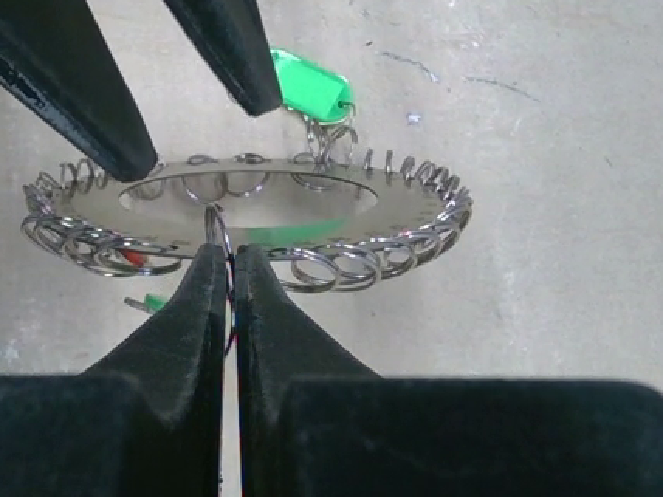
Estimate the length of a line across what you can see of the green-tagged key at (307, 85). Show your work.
True span ≈ 2.1 cm
Edges: (295, 110), (317, 66)
Span in pixels = √((317 − 295)² + (110 − 66)²) = 49 px
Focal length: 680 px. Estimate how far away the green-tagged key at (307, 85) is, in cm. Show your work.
Distance from the camera = focal length × true span / span in pixels = 680 × 2.1 / 49 = 29.1 cm
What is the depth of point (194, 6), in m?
0.108
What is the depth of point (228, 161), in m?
0.291
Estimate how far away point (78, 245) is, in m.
0.184
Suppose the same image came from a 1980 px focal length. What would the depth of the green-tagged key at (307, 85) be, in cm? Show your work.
Distance from the camera = focal length × true span / span in pixels = 1980 × 2.1 / 49 = 84.9 cm
